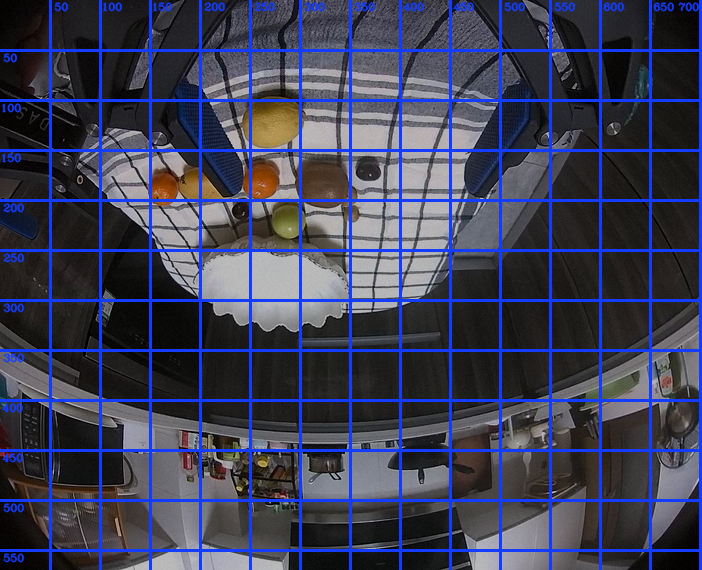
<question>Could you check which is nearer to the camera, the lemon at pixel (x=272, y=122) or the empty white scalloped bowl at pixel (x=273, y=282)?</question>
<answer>lemon</answer>
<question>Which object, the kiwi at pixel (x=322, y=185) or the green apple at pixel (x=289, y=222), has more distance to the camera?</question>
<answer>green apple</answer>
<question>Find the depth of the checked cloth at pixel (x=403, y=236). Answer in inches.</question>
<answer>17.4</answer>
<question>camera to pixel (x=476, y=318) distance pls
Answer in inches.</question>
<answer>43.7</answer>
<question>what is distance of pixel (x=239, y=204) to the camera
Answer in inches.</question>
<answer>13.7</answer>
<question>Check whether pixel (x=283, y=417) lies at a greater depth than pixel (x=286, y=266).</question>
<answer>yes</answer>
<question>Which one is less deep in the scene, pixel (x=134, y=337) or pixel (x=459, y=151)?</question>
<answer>pixel (x=459, y=151)</answer>
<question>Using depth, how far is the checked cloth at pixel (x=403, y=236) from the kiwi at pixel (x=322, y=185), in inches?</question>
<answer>7.6</answer>
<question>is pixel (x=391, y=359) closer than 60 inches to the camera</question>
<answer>yes</answer>
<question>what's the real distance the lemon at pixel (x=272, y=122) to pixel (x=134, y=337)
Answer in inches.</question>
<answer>27.2</answer>
